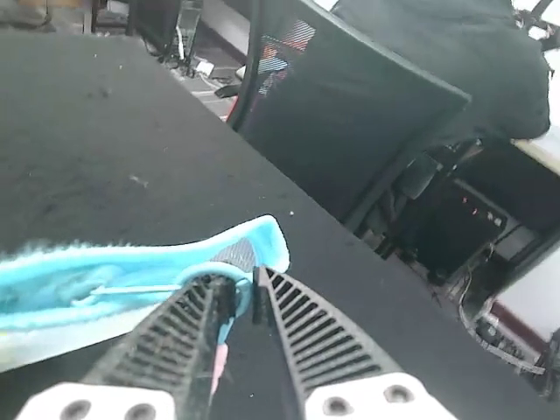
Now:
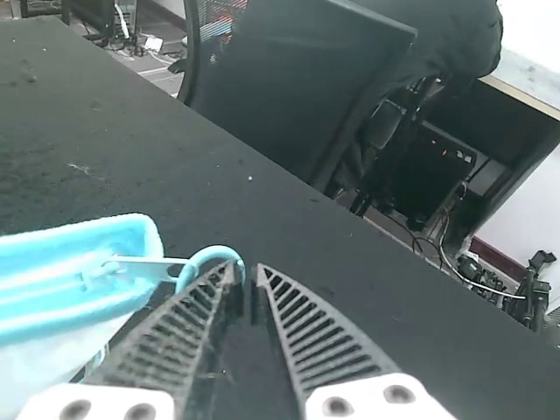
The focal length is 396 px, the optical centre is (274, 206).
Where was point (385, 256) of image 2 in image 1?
[412, 309]
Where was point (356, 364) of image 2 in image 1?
on the gripper
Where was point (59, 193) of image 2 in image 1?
[119, 203]
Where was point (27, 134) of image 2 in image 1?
[97, 143]
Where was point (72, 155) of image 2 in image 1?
[134, 168]
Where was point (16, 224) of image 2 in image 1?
[77, 225]
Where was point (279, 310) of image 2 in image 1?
on the gripper
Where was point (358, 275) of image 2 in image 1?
[384, 323]
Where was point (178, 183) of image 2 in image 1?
[224, 208]
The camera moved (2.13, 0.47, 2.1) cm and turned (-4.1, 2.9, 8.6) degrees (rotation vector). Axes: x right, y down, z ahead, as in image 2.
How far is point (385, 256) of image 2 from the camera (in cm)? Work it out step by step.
Match in image 1: (412, 309)
Lens distortion: small
Without the rotation = (412, 309) rotated by (4.1, -2.9, -8.6) degrees = (399, 258)
Shift in x = 399 - 385 = 14 px
Pixels from centre = 399 - 274 = 125 px
Depth = (focal length * move right - pixels from centre * move ahead) / shift = (396 * 2.13 - 125 * 2.1) / 14 = (843.48 - 262.5) / 14 = 580.98 / 14 = 41.5 cm
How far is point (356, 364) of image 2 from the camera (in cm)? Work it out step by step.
Match in image 1: it moves with the camera, so can't triangulate
Depth ~ 8.9 cm
